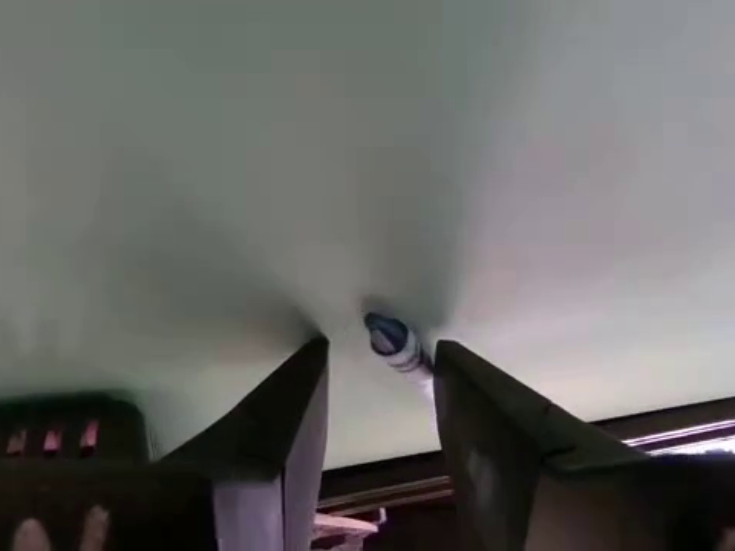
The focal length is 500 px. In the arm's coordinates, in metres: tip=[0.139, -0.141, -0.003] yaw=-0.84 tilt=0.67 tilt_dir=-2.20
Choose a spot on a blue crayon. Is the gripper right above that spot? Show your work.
Blue crayon: pixel (392, 340)
Where the gripper would land: (368, 348)
Error right in the image ~ 0.004 m
Error up in the image ~ 0.010 m
Image right, in the arm's axes = (cos(yaw), sin(yaw)) = (cos(-0.84), sin(-0.84)) = (0.667, -0.745)
Image up, in the arm's axes = (-sin(yaw), cos(yaw)) = (0.745, 0.667)
Move = error right * image right + error up * image up = 0.004 * (0.667, -0.745) + 0.010 * (0.745, 0.667) = (0.010, 0.004) m
Target = tip + move = (0.139, -0.141) + (0.010, 0.004) = (0.149, -0.137) m
Distance to move = sqrt(0.010**2 + 0.004**2) = 0.011 m
Lined up (within 0.02 m)? 0.011 < 0.02, so yes
